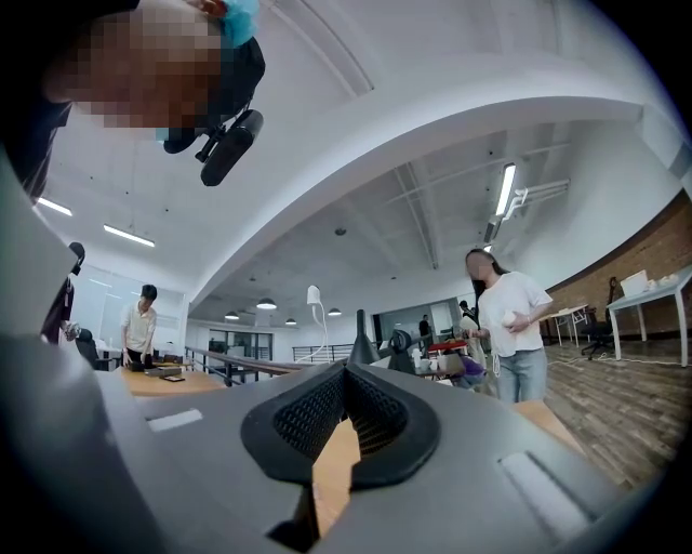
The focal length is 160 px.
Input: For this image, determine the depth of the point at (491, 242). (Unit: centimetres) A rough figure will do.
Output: 315
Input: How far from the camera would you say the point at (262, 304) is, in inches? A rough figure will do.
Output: 158
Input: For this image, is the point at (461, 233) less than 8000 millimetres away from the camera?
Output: yes
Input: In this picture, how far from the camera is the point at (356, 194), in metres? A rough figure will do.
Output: 2.70
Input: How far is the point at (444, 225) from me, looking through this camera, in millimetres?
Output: 3451
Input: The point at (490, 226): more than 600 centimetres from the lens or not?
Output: no
